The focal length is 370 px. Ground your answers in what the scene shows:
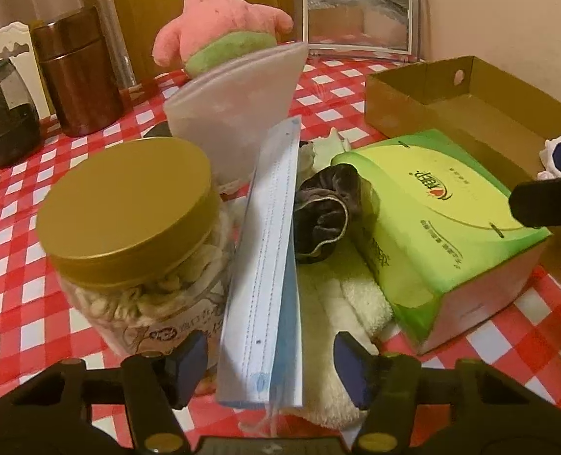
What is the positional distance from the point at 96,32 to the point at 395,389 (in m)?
0.579

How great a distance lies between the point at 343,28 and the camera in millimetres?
563

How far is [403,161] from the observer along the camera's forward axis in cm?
23.4

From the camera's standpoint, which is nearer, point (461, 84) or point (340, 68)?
point (461, 84)

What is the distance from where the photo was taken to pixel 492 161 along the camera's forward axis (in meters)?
0.273

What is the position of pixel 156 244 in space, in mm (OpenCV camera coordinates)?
(-49, 7, 139)

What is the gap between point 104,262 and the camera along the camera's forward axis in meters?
0.133

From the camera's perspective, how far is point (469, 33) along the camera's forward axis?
0.473 m

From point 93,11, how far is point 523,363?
652mm

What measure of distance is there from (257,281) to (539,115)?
0.453m

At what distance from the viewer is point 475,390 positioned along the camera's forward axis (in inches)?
2.78

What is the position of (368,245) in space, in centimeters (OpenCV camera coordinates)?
(5.8, 1.2, 23.5)

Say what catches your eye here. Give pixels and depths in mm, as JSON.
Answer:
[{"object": "cream towel", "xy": [353, 302], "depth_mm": 221}, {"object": "dark scrunchie", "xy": [323, 216], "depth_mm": 198}, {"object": "face mask", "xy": [267, 273], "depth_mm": 172}]

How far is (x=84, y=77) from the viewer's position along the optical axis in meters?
0.455

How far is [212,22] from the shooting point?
48.3cm

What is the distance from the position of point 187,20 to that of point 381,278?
487 mm

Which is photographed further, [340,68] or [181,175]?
[340,68]
